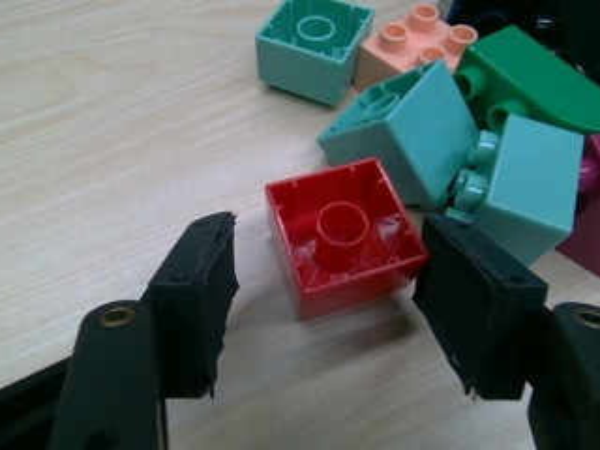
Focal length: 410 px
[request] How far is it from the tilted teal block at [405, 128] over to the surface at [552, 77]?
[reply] They're about 45 mm apart.
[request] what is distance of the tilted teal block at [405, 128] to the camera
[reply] About 109 mm.
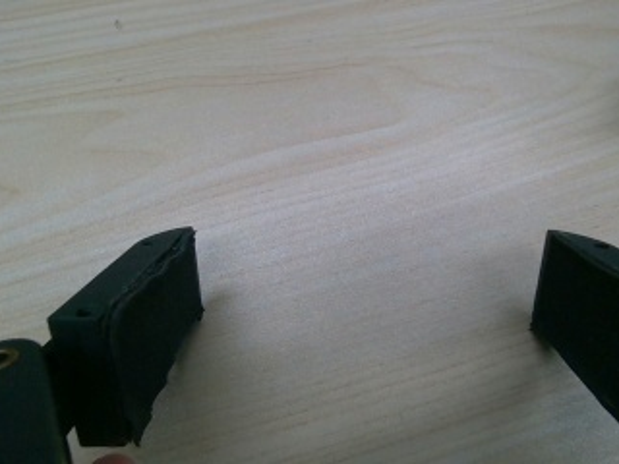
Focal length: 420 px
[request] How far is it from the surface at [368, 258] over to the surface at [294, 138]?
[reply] They're about 45 mm apart.
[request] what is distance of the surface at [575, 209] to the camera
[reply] About 111 mm.
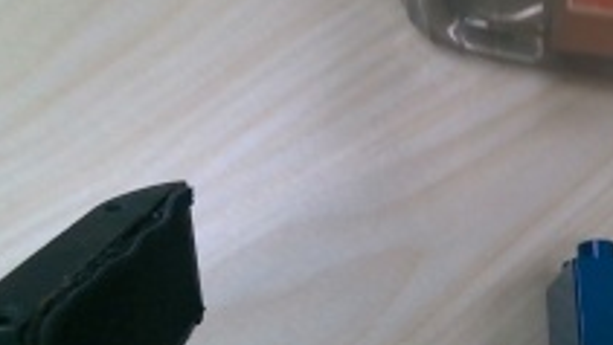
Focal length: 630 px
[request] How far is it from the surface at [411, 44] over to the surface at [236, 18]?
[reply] They're about 58 mm apart.
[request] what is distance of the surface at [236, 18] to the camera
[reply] About 215 mm.
